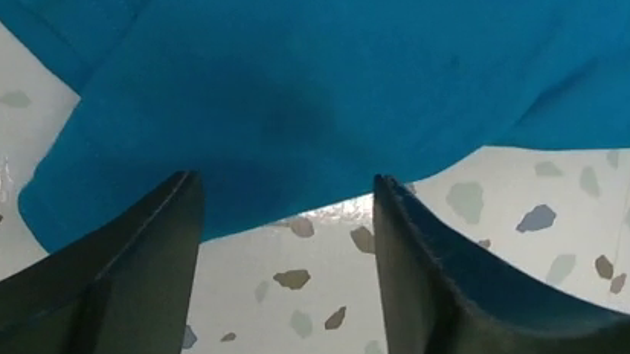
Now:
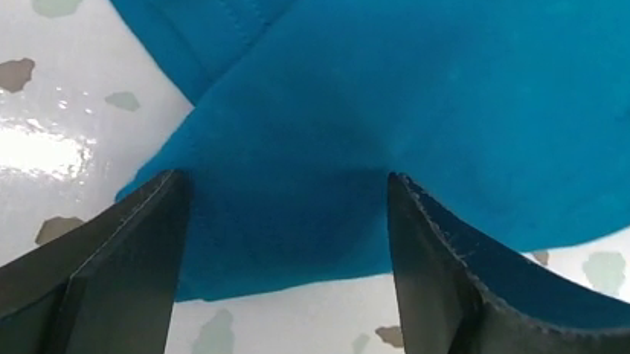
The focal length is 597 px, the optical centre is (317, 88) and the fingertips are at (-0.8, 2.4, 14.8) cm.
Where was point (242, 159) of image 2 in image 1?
[130, 138]
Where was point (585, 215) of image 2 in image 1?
[430, 151]
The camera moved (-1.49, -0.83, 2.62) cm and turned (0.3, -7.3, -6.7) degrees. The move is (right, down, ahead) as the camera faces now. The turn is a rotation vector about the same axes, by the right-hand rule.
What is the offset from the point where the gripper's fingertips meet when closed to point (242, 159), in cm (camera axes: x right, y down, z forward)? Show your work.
In image 1: (130, 138)
Lens distortion: small
Corrected for the turn = (130, 138) rotated by (-0.3, 7.3, 6.7) degrees = (206, 122)
Shift in y = 122 - 159 = -37 px
Pixels from centre = 122 - 88 = 34 px
Depth = (focal length * move down - pixels from centre * move ahead) / shift = (597 * (-0.83) - 34 * 2.62) / (-37) = (-495.51 - 89.08) / (-37) = -584.59 / (-37) = 15.8 cm
Right of the camera = (x - centre x) * depth / focal length = (242 - 317) * 15.8 / 597 = -2.0 cm
Down from the camera = (y - centre y) * depth / focal length = (159 - 88) * 15.8 / 597 = 1.9 cm
From the fingertips = (right, down, depth) - fingertips = (-2.0, 1.9, 15.8) - (-0.8, 2.4, 14.8) = (-1.2, -0.5, 1.0) cm
Between the fingers? maybe
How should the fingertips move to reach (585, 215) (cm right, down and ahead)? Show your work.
In image 1: (430, 151)
Lens distortion: small
Corrected for the turn = (430, 151) rotated by (-0.3, 7.3, 6.7) degrees = (502, 174)
Shift in x = 502 - 585 = -83 px
Pixels from centre = 502 - 317 = 185 px
Depth = (focal length * move right - pixels from centre * move ahead) / shift = (597 * (-1.49) - 185 * 2.62) / (-83) = (-889.53 - 484.7) / (-83) = -1374.23 / (-83) = 16.6 cm
Right of the camera = (x - centre x) * depth / focal length = (585 - 317) * 16.6 / 597 = 7.5 cm
Down from the camera = (y - centre y) * depth / focal length = (215 - 88) * 16.6 / 597 = 3.5 cm
From the fingertips = (right, down, depth) - fingertips = (7.5, 3.5, 16.6) - (-0.8, 2.4, 14.8) = (8.3, 1.1, 1.8) cm
Between the fingers? no
